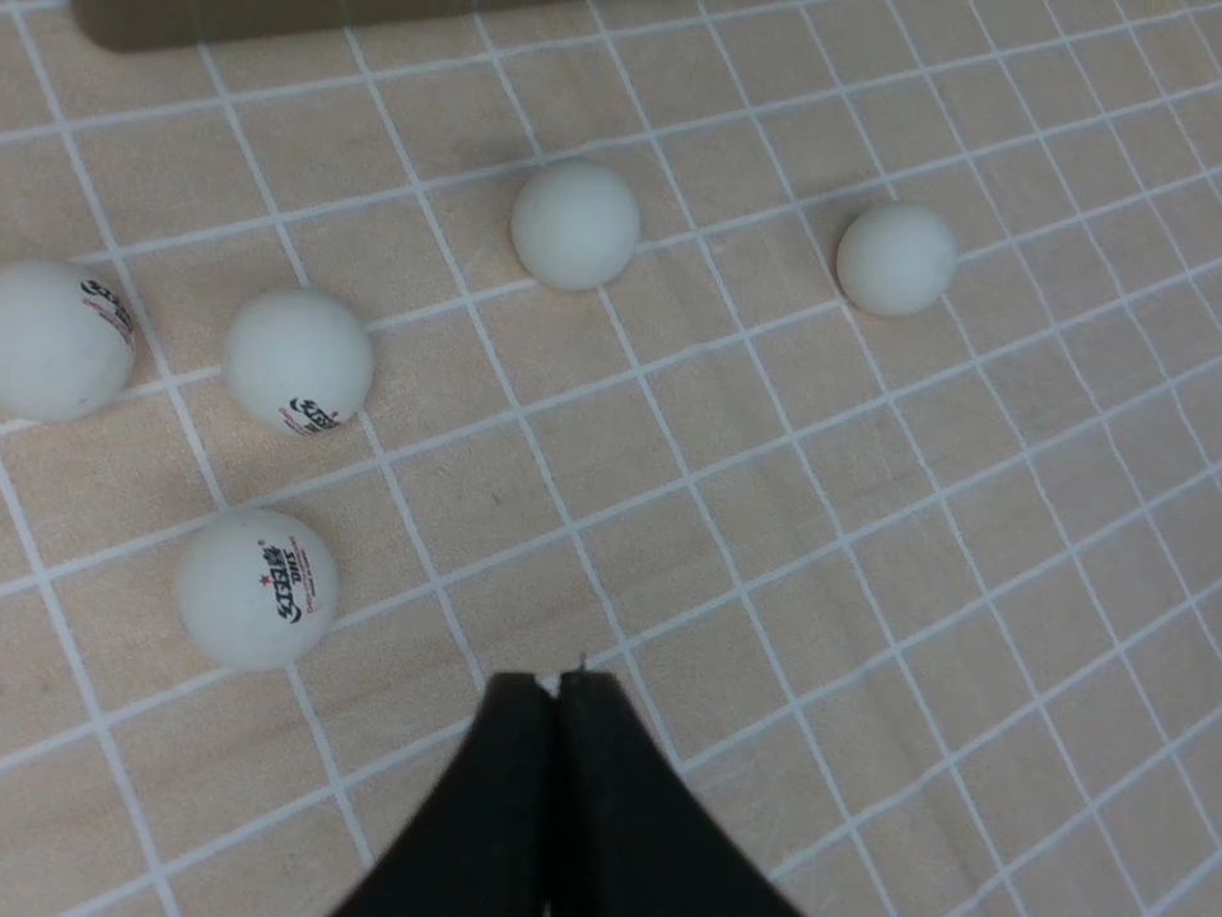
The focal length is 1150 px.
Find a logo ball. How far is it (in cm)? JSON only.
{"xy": [253, 587], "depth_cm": 27.4}
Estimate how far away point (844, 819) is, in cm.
36.8
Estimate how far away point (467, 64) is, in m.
0.391
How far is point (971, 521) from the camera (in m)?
0.426
